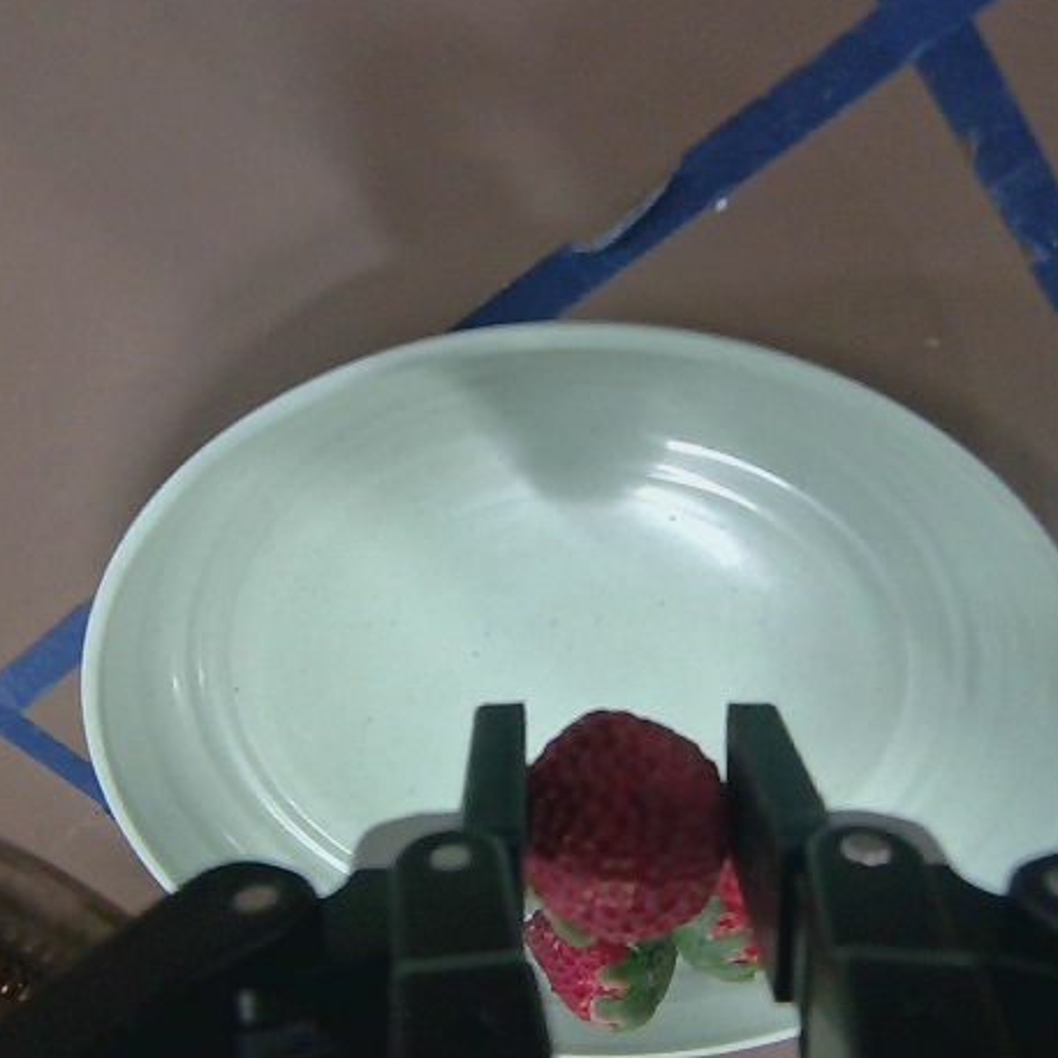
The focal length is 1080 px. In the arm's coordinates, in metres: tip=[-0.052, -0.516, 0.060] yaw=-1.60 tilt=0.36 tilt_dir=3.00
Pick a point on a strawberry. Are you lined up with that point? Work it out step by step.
Strawberry: at (623, 848)
Where the gripper would land: (630, 762)
Error right in the image ≈ -0.001 m
Error up in the image ≈ 0.005 m (as if seen from straight overhead; perspective puts the point's pixel below the landing spot)
Image right, in the arm's axes = (cos(yaw), sin(yaw)) = (cos(-1.60), sin(-1.60)) = (-0.029, -1.000)
Image up, in the arm's axes = (-sin(yaw), cos(yaw)) = (1.000, -0.029)
Move = error right × image right + error up × image up = -0.001 × (-0.029, -1.000) + 0.005 × (1.000, -0.029) = (0.005, 0.001) m
Target = tip + move = (-0.052, -0.516) + (0.005, 0.001) = (-0.047, -0.515) m
Length of the move = √(0.005² + 0.001²) = 0.005 m
Lined up (within 0.02 m)? 0.005 < 0.02, so yes
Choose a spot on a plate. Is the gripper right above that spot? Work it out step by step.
Plate: at (568, 519)
Where the gripper would land: (630, 762)
Error right in the image ≈ -0.011 m
Error up in the image ≈ 0.006 m
Image right, in the arm's axes = (cos(yaw), sin(yaw)) = (cos(-1.60), sin(-1.60)) = (-0.029, -1.000)
Image up, in the arm's axes = (-sin(yaw), cos(yaw)) = (1.000, -0.029)
Move = error right × image right + error up × image up = -0.011 × (-0.029, -1.000) + 0.006 × (1.000, -0.029) = (0.006, 0.011) m
Target = tip + move = (-0.052, -0.516) + (0.006, 0.011) = (-0.046, -0.505) m
Length of the move = √(0.006² + 0.011²) = 0.013 m
Lined up (within 0.02 m)? 0.013 < 0.02, so yes
